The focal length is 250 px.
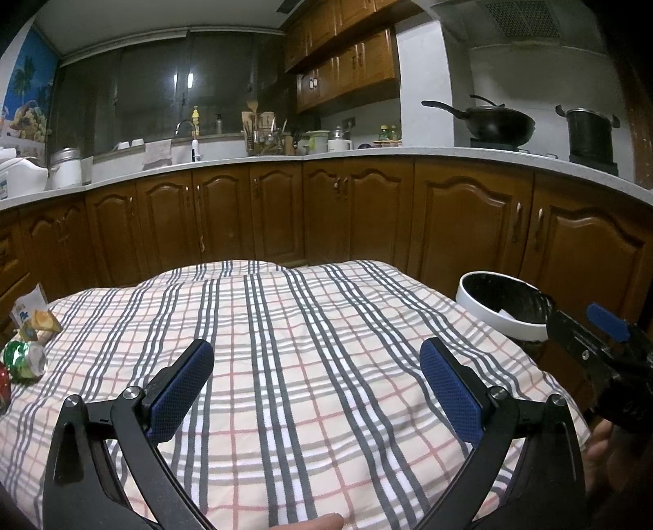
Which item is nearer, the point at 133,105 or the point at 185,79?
the point at 133,105

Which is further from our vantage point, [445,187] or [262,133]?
[262,133]

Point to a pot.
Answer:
[589,130]

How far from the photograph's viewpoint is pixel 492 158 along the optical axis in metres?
0.527

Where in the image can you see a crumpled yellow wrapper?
[44, 322]

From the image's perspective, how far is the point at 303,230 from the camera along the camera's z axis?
1713 millimetres

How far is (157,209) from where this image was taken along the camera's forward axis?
3.976 ft

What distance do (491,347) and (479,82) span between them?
4.585 ft

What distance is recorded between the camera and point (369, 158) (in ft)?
3.309

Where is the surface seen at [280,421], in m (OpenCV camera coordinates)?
(-0.030, 0.135, 0.192)

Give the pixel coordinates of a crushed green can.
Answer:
(25,360)

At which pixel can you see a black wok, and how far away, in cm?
(496, 122), 62.5 cm

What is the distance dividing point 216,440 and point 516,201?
2.640 feet

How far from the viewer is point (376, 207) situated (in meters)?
1.053

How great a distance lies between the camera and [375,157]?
977 mm

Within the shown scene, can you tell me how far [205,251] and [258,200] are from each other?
0.454 m

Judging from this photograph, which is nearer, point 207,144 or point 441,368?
point 441,368

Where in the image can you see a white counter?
[367,153]

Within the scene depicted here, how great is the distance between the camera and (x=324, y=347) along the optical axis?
0.964 feet

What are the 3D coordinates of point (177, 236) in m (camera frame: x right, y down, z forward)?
(-0.796, -0.187, 1.318)

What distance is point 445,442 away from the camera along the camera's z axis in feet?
0.492

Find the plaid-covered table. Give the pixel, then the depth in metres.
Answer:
(306, 346), 0.296 metres

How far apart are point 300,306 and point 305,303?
0.014 metres
